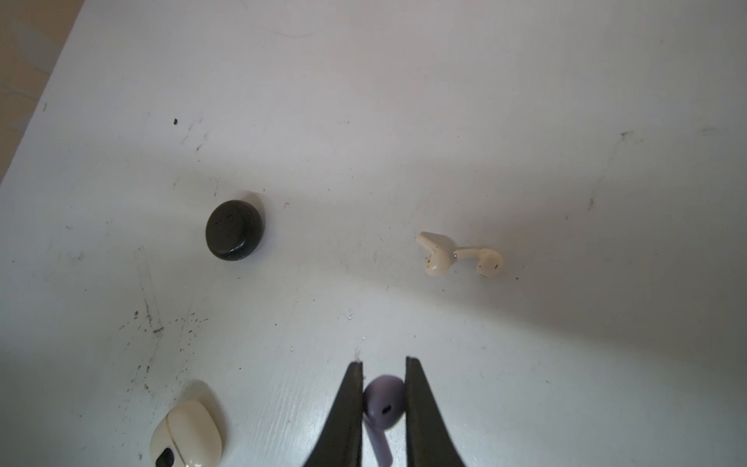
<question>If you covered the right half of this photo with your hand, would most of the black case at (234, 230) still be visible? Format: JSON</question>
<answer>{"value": "yes"}</answer>
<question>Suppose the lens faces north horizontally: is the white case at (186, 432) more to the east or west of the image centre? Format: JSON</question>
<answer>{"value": "west"}</answer>
